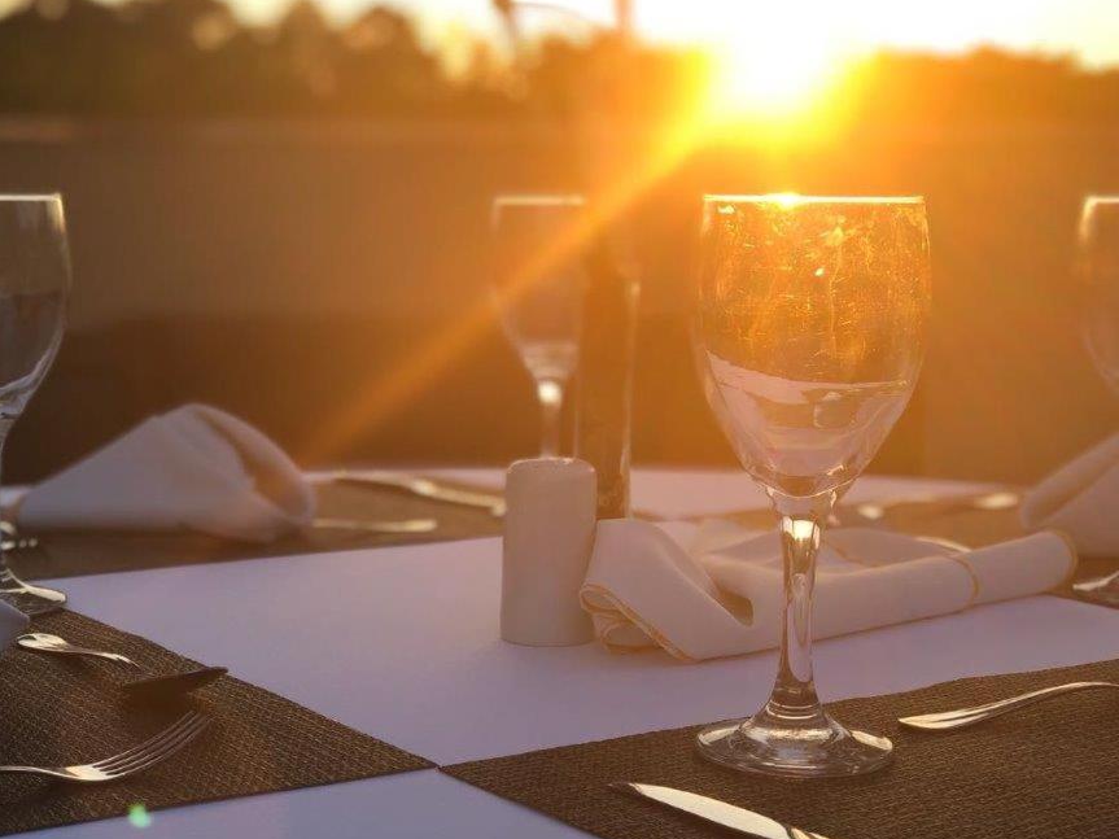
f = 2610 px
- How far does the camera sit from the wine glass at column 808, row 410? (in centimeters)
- Around 80.0 cm.
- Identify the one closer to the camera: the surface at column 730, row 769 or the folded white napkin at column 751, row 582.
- The surface at column 730, row 769.
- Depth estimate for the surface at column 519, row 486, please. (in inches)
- Around 38.7 in.
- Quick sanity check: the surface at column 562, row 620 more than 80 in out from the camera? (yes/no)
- No.
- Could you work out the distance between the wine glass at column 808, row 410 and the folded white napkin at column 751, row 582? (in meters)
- Around 0.186 m.
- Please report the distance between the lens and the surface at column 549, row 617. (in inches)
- Around 38.1 in.
